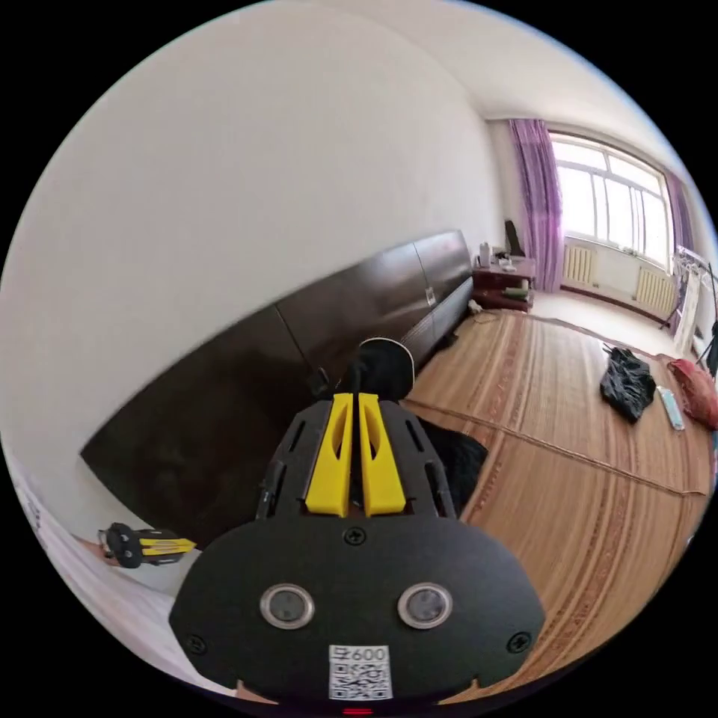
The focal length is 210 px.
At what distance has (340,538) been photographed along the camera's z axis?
0.138 ft

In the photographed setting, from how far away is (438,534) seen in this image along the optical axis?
0.04m
